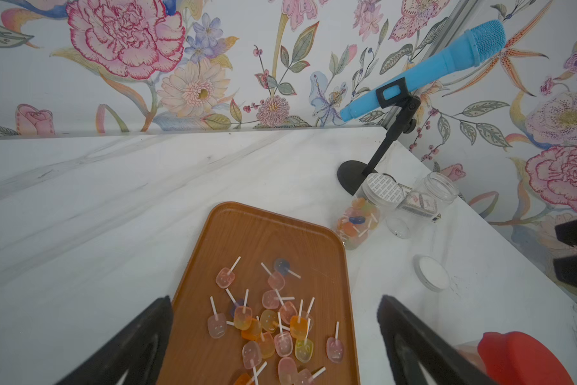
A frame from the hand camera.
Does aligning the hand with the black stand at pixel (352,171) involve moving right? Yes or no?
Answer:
Yes.
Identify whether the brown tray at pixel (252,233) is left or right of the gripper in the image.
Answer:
Left.
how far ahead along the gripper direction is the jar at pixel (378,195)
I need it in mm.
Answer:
186 millimeters.
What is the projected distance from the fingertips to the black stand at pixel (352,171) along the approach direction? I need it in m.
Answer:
0.383 meters.
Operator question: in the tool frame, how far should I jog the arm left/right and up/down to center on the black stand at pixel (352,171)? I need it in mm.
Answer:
Right 172 millimeters, then down 100 millimeters.
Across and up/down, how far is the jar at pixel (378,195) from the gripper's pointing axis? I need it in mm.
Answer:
Right 135 millimeters, then down 49 millimeters.
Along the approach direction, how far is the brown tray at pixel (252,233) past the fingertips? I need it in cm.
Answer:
20.6 centimeters.
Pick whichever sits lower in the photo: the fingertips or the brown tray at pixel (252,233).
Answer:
The fingertips.
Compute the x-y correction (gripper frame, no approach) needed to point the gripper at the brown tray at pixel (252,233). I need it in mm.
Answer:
Left 37 millimeters, then down 121 millimeters.
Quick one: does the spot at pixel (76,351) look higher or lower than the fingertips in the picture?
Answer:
Lower.
